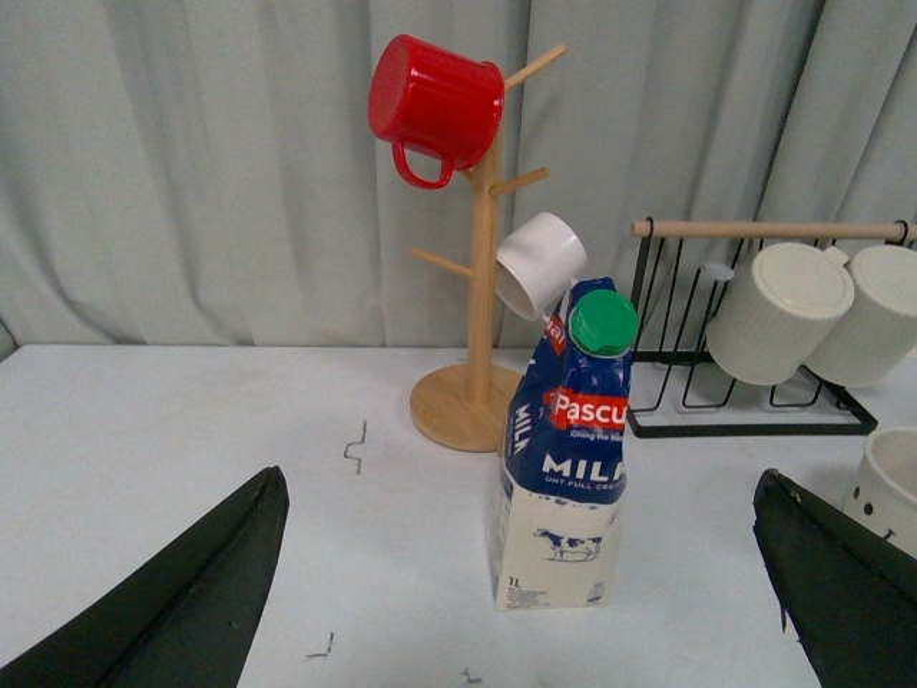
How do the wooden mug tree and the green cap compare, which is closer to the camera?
Going with the green cap.

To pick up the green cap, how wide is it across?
3.0 cm, roughly.

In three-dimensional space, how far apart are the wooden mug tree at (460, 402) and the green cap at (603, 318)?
It's about 27.6 cm.

